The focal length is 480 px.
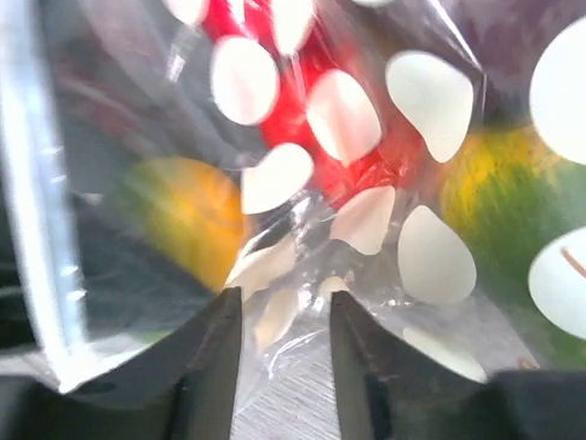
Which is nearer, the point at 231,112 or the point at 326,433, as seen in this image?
the point at 231,112

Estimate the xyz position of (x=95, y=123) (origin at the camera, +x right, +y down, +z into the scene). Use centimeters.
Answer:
(-6.5, -3.1, 15.6)

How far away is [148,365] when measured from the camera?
85mm

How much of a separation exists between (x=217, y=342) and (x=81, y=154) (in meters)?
0.08

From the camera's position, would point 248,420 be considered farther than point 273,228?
Yes

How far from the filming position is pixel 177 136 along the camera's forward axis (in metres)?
0.17

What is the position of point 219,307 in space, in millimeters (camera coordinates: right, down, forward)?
(-19, 23, 124)

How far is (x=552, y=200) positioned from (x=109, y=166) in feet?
0.42

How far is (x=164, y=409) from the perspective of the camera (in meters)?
0.06

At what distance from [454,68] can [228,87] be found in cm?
7.7

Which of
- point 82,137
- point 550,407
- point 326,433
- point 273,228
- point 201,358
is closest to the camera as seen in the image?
point 550,407

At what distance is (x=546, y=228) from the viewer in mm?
108

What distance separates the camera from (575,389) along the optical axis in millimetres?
33

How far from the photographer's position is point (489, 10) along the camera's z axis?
0.11 m

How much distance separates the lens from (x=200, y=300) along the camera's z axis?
16.5 cm

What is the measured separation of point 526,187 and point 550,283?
0.078 feet

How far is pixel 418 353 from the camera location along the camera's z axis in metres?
0.09

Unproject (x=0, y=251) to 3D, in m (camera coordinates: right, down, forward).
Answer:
(-0.087, 0.009, 0.140)

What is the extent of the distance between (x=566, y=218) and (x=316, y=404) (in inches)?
6.30

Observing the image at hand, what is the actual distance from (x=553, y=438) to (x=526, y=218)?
0.09m

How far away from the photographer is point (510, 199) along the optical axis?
0.376 ft

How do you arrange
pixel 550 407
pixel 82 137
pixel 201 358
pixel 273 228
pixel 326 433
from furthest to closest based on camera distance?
pixel 326 433 > pixel 273 228 > pixel 82 137 > pixel 201 358 > pixel 550 407
